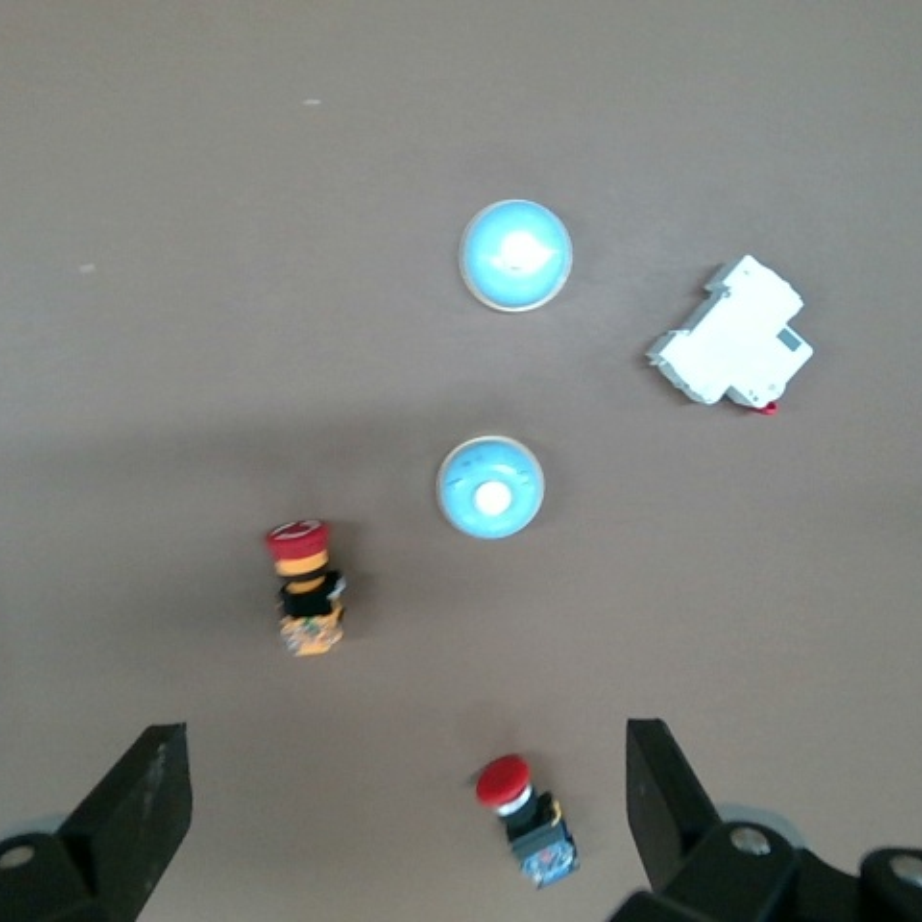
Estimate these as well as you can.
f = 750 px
[request] Compared with the red push button located at x=517, y=819, which side is the red-capped switch located at x=308, y=588 on in the image, left or right?
A: left
B: right
[reply] A
[request] Tell me: right or left, which direction moves the gripper toward the white breaker located at x=732, y=337?
A: left
B: right
[reply] B
[request] Compared to the red push button located at x=517, y=819, is the white breaker located at x=732, y=337 down or up on screen?
A: down
B: up
[reply] B
